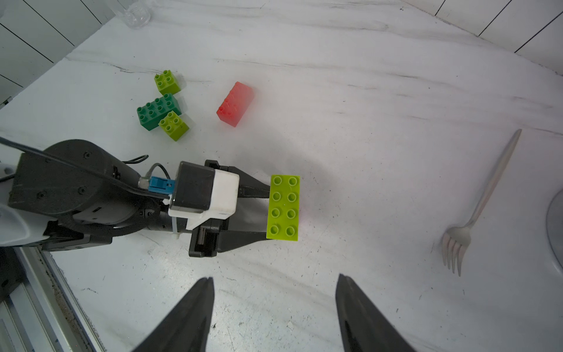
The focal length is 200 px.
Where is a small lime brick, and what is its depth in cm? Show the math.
Pixel: (174, 125)
Endpoints: (165, 117), (182, 134)
Span in the image = sqrt((182 - 165)**2 + (134 - 117)**2) = 24 px
Physical span ~ 3.8 cm
Distance = focal length * physical span / span in the image = 200 * 3.8 / 24 = 31.7 cm
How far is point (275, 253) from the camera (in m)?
0.268
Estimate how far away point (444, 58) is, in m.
0.331
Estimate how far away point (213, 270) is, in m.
0.269
